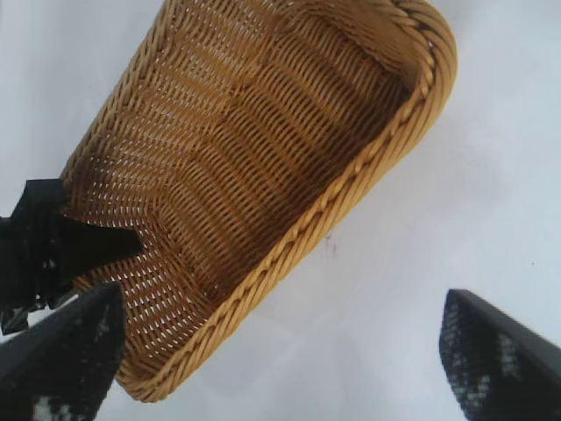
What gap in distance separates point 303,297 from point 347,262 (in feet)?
0.140

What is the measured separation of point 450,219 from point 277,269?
0.110 m

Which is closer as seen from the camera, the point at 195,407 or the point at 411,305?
the point at 411,305

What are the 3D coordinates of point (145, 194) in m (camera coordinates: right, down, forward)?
(-0.114, -0.005, 0.373)

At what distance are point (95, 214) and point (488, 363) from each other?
0.312 meters

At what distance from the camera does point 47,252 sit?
0.281 metres

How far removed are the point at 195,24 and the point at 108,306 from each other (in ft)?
0.825

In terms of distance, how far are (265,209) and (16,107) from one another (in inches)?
15.63

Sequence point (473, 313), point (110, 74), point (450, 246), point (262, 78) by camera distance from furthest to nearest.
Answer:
point (110, 74), point (262, 78), point (450, 246), point (473, 313)

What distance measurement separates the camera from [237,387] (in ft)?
1.130

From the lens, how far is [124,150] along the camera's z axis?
1.119ft

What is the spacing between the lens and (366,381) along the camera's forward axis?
0.945ft

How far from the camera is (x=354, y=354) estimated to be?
0.294m

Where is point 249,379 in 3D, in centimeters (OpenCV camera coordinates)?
(-2.5, 13.4, 33.9)

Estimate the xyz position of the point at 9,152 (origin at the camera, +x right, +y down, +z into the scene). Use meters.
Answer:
(-0.335, -0.059, 0.555)

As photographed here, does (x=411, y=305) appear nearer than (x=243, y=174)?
Yes

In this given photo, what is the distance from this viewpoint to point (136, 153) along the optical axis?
1.140 feet

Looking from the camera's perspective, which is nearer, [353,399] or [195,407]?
[353,399]

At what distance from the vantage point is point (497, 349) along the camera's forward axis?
0.313 feet

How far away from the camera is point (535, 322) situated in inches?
9.45

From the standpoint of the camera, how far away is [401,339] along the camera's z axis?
0.277 m

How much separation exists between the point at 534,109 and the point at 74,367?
9.86 inches

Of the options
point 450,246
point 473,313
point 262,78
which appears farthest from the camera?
point 262,78
